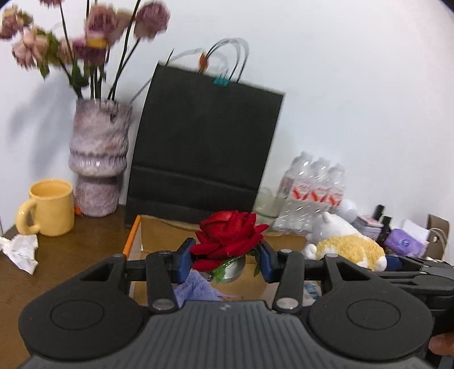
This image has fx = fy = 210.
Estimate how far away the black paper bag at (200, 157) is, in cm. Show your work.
Real size ≈ 25.1 cm
Opposite edges: (136, 140), (262, 174)
Size in pixels = √((262 - 136)² + (174 - 140)²) = 131 px
Distance = focal length × real size / size in pixels = 210 × 25.1 / 131 = 40.2 cm
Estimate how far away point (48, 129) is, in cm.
40.2
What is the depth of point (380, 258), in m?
0.172
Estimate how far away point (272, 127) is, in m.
0.386
